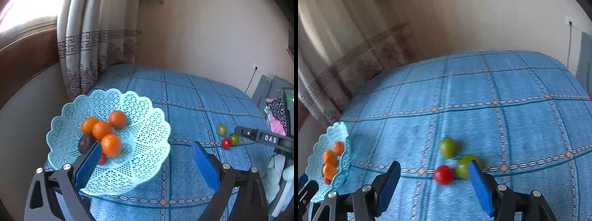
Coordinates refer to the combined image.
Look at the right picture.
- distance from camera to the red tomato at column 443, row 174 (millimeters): 159
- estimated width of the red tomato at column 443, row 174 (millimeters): 28
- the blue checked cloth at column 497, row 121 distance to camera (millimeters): 203
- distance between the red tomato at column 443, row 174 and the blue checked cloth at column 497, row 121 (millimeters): 130
